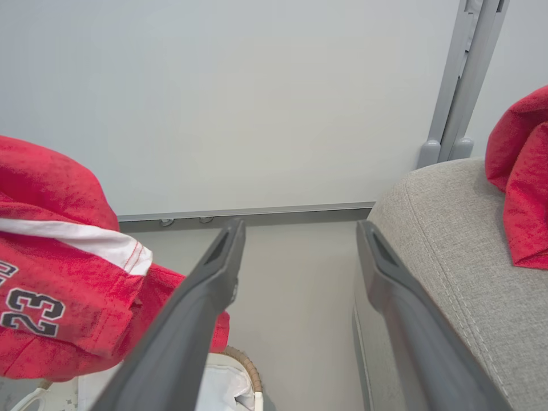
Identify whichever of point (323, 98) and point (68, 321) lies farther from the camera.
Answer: point (323, 98)
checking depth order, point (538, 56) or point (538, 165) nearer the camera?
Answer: The nearer one is point (538, 165).
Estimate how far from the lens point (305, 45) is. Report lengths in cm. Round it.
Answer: 48 centimeters from the camera.
